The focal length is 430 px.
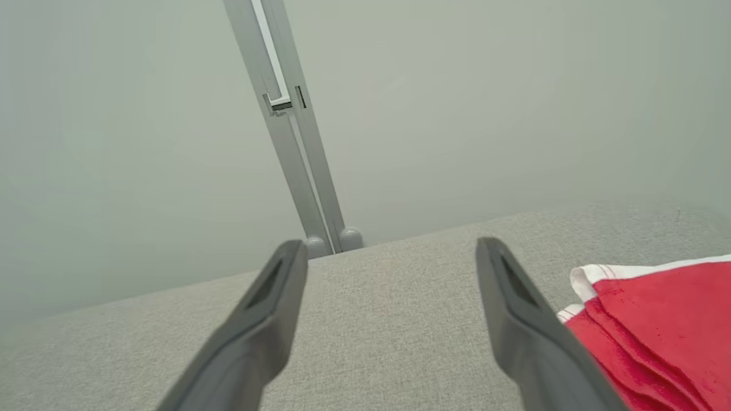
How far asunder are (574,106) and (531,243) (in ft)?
1.291

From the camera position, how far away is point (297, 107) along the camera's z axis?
26.98 inches

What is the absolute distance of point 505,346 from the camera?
8.3 cm

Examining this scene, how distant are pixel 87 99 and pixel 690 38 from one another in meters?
0.951

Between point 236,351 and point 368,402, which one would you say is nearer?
point 236,351

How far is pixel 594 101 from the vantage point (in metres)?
0.696

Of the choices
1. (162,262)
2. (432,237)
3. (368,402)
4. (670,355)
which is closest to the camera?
(670,355)

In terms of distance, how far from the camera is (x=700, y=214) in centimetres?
41.3

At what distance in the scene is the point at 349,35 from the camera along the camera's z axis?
2.107 ft

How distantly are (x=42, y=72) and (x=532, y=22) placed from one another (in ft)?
2.435

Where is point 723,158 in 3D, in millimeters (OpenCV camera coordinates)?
(653, -86, 746)

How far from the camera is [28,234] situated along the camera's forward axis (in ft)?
2.478

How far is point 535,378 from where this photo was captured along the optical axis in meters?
0.071

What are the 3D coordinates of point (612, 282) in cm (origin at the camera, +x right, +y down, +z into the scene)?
(13.8, 4.3, 23.2)

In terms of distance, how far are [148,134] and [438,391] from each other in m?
0.618

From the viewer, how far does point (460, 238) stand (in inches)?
17.77

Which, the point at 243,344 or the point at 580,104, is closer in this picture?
the point at 243,344

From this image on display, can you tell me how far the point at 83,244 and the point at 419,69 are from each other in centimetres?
66.3

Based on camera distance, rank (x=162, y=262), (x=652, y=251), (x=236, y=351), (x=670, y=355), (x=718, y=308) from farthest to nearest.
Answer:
(x=162, y=262), (x=652, y=251), (x=718, y=308), (x=670, y=355), (x=236, y=351)

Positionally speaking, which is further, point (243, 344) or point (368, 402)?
point (368, 402)

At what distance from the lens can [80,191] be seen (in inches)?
28.53

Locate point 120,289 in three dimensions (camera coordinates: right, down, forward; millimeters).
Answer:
(-465, 160, 809)

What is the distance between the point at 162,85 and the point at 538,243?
0.584 m
